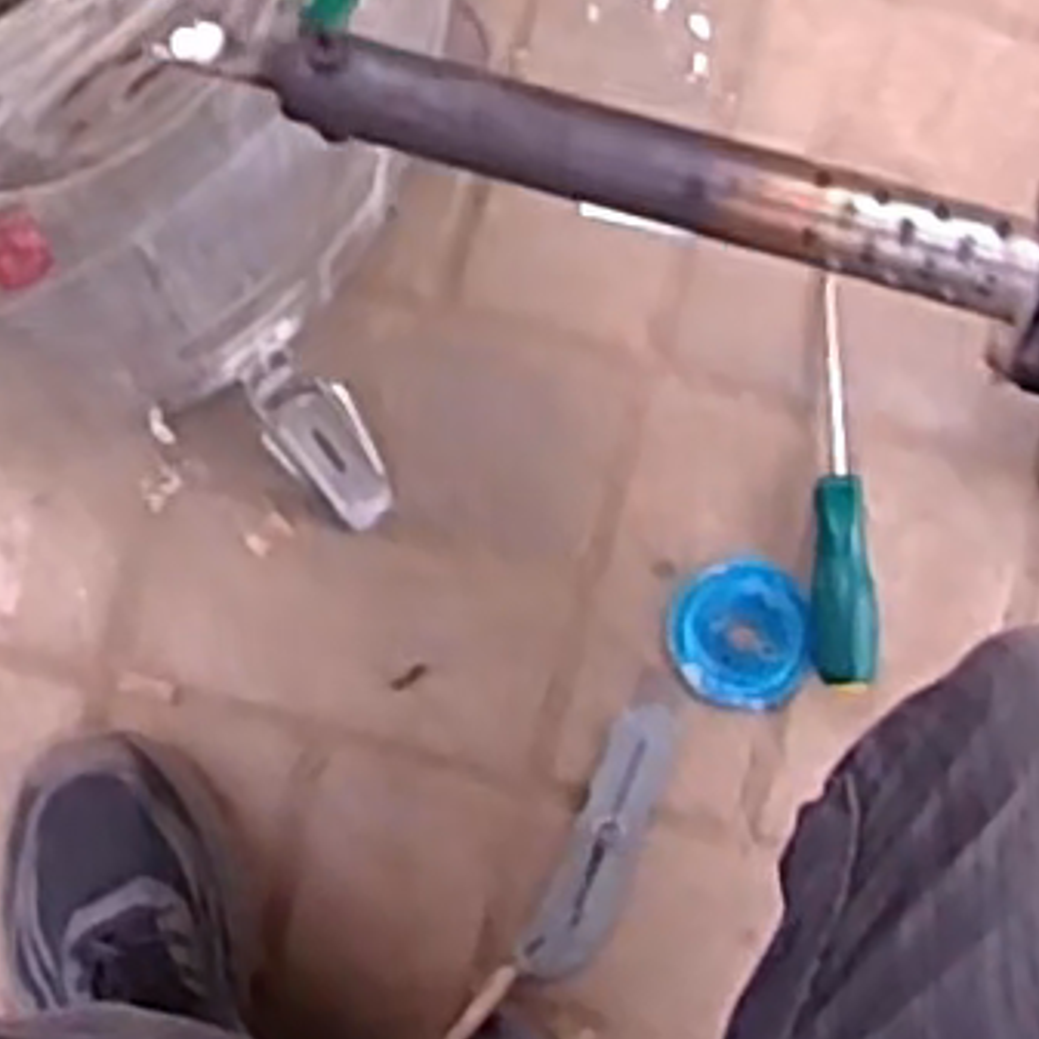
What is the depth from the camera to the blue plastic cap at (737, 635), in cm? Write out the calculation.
Edges: (737, 557), (737, 711)
Actual size parallel to the image plane: about 7.1 cm
Size in pixels = 711 - 557 = 154 px
Focal length: about 1850 px
Depth = focal length * actual size / size in pixels = 1850 * 7.1 / 154 = 85.3 cm
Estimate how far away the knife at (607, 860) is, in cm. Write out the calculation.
Edges: (664, 705), (545, 983)
Actual size parallel to the image plane: about 14.0 cm
Size in pixels = sqrt((664 - 545)^2 + (983 - 705)^2) = 302 px
Depth = focal length * actual size / size in pixels = 1850 * 14.0 / 302 = 85.8 cm
